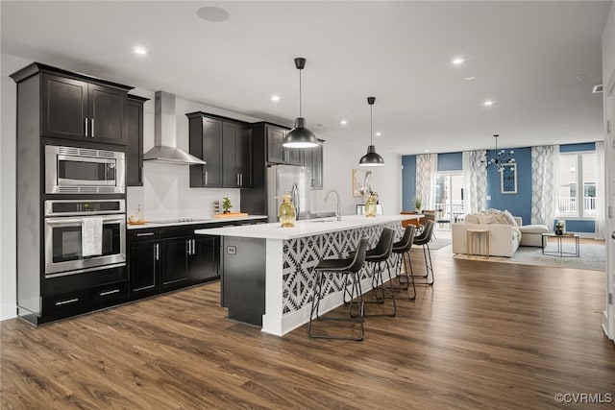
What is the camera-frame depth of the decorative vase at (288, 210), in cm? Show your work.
Opposite edges: (287, 194), (287, 227)
True span across the line of sight ≈ 32.9 cm
Span in pixels = 227 − 194 = 33 px
Focal length ≈ 380 px
Distance = focal length × true span / span in pixels = 380 × 32.9 / 33 = 378.8 cm
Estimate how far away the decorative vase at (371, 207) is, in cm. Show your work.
Opposite edges: (371, 194), (370, 217)
True span across the line of sight ≈ 32.4 cm
Span in pixels = √((371 − 370)² + (217 − 194)²) = 23 px
Distance = focal length × true span / span in pixels = 380 × 32.4 / 23 = 535.3 cm
